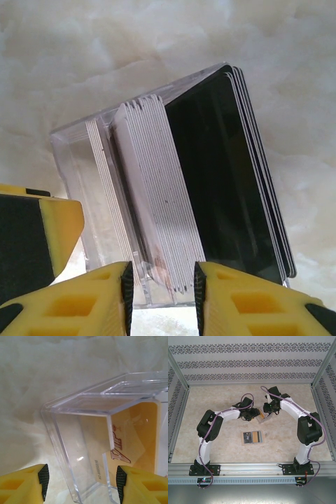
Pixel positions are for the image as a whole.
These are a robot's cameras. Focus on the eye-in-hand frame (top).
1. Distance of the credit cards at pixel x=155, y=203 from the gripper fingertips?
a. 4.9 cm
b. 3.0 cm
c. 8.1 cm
b.
